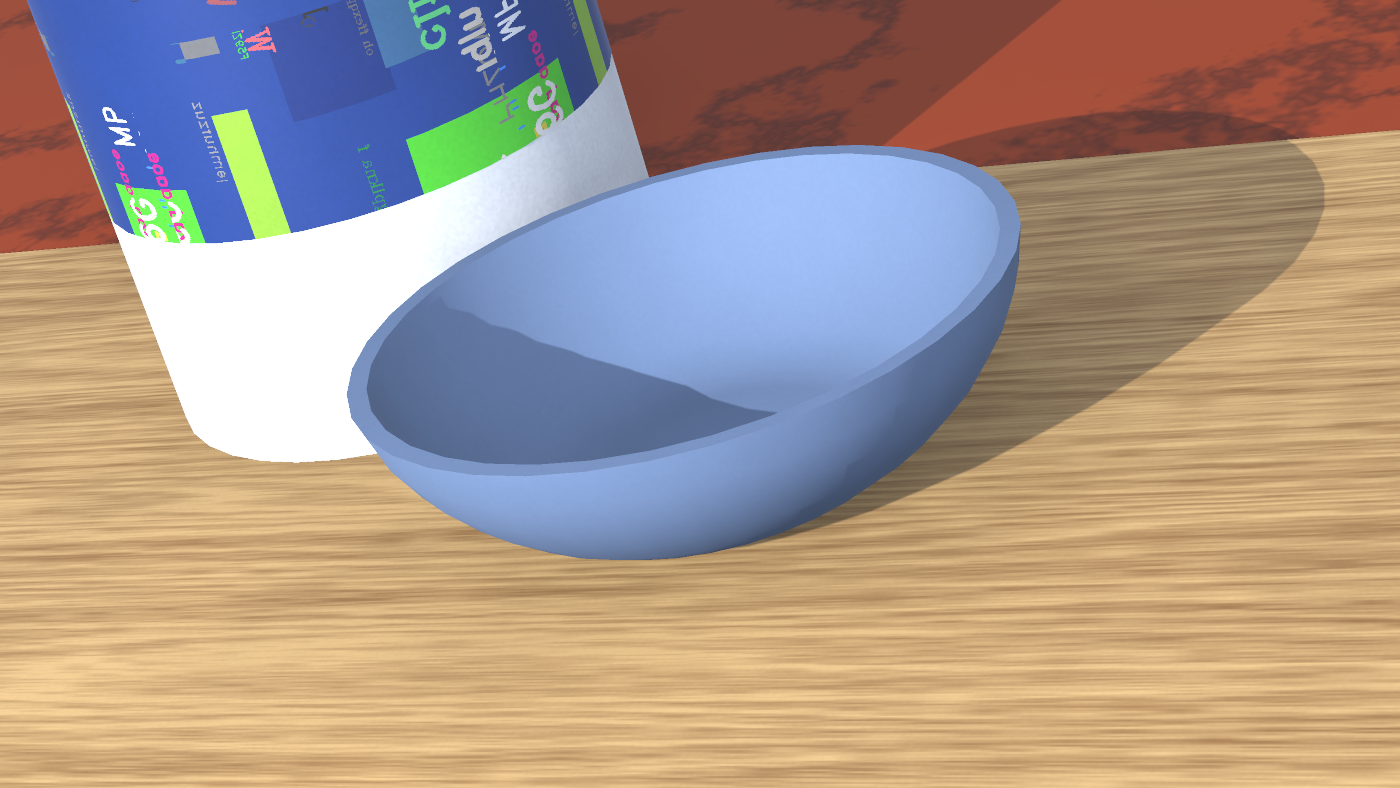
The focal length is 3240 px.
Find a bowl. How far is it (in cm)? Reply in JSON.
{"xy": [695, 351], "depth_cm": 50.5}
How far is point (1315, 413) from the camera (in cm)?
44.8
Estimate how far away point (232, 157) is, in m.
0.50
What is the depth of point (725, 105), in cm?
62.2
